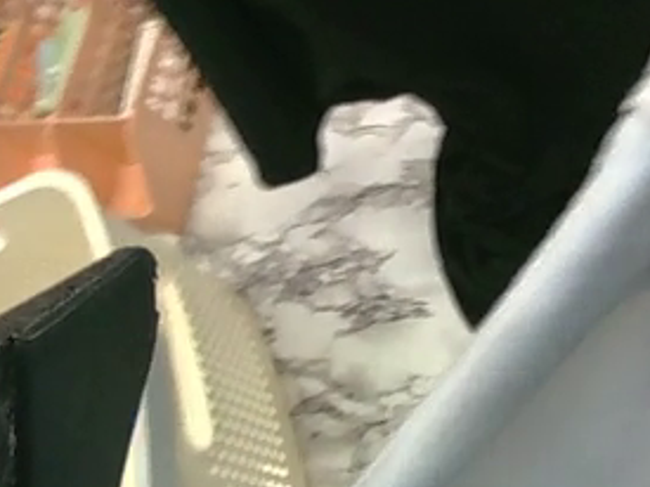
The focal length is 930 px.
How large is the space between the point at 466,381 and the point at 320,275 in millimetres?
565

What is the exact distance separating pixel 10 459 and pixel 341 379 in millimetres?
562

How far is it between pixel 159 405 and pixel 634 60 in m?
0.308

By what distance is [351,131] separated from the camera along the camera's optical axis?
28.90 inches

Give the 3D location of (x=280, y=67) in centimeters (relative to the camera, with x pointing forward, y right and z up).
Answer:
(48.5, -2.3, 9.2)

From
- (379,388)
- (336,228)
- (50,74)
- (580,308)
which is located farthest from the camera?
(50,74)

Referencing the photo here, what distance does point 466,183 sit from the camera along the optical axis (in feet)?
2.051

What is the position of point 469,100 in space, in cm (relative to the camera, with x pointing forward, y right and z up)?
(53.6, 8.4, 8.4)

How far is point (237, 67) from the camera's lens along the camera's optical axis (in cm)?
47.8

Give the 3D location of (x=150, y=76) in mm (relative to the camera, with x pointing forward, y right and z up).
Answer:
(748, -136, 132)

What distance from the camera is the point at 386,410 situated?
638 mm

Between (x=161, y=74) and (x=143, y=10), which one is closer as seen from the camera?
(x=161, y=74)

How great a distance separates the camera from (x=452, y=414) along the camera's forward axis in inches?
5.34

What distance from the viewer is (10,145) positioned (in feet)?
2.662

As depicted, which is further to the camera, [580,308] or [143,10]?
[143,10]

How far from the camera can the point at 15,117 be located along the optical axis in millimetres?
829

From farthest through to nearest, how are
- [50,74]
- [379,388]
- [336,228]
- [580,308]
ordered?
1. [50,74]
2. [336,228]
3. [379,388]
4. [580,308]

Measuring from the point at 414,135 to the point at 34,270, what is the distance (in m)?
0.281

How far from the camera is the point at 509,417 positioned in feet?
0.460

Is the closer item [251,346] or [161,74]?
[251,346]

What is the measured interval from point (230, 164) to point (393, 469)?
25.74 inches

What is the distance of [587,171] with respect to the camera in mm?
577

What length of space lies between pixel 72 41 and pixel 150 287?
0.704m
